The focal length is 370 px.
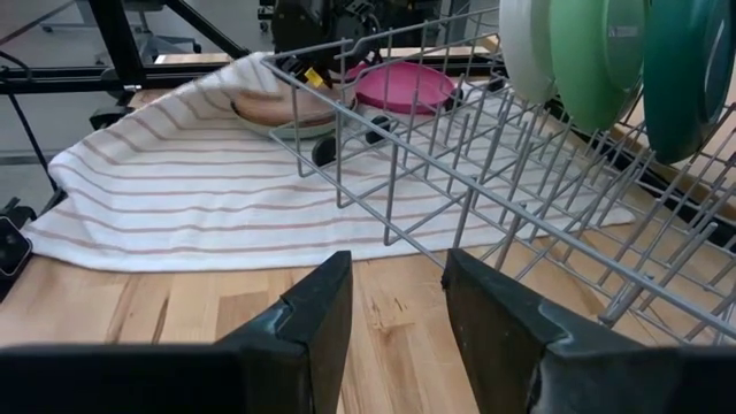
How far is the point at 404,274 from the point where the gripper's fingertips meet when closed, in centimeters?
26.9

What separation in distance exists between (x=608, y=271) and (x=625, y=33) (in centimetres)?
28.3

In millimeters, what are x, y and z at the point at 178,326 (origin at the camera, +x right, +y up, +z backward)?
(-163, -105, -319)

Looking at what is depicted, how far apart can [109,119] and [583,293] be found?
28.03 inches

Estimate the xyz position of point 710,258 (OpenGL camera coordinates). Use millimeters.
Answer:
(369, -58, -398)

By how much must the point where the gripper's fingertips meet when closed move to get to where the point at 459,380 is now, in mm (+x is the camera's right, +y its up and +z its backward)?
(61, -120, -182)

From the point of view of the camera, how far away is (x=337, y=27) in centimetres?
46.6

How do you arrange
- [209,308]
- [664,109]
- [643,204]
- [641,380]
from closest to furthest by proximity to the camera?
[641,380] → [209,308] → [664,109] → [643,204]

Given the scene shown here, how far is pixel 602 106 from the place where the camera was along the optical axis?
0.46 m

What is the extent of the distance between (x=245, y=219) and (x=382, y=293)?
0.590 feet

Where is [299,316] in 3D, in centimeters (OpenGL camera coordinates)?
(-1.2, -2.0, -6.6)

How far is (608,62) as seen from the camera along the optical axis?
441mm

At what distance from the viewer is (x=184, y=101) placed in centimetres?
53.7

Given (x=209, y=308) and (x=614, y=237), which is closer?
(x=209, y=308)

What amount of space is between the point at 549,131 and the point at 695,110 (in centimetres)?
21.4

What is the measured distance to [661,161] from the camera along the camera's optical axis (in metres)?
0.44

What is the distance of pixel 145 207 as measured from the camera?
1.408 feet

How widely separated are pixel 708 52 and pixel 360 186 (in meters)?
0.41

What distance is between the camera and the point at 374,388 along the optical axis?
0.28 metres

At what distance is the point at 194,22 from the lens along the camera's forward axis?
61.7 centimetres

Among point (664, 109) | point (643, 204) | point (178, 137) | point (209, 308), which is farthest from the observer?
point (178, 137)

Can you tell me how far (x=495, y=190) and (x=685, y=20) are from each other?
0.815 feet

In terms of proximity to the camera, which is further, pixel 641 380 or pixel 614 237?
pixel 614 237

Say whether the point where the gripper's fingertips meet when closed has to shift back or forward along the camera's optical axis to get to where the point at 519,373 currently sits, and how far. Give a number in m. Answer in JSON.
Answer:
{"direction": "back", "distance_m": 0.044}

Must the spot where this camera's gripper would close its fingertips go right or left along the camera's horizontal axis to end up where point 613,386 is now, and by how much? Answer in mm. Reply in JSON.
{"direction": "right", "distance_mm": 18}

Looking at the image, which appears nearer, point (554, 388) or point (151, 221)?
point (554, 388)

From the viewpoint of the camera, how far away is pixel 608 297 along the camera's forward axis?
1.153ft
